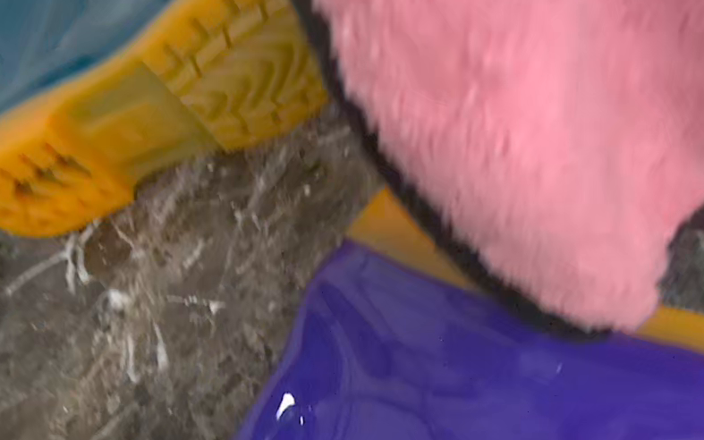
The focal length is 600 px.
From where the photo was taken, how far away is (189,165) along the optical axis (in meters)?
0.357

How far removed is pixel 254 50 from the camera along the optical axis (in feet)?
0.968

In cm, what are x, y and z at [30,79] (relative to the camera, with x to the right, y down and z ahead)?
(-16.3, -6.6, 33.1)

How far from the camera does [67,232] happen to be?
36.3 cm

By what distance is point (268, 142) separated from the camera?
1.133ft

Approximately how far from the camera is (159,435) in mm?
290

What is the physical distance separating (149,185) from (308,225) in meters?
0.105

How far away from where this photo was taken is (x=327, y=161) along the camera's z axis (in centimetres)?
32.7

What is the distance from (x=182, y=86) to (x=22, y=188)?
0.104 m

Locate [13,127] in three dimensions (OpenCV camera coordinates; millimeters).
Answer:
(-165, -41, 317)

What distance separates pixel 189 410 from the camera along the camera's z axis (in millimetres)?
291

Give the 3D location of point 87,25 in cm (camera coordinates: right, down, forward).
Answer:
(-13.5, -9.2, 33.5)

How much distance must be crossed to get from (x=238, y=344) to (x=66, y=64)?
0.516 ft

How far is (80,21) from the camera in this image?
0.347 metres

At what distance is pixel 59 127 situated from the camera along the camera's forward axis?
313 millimetres
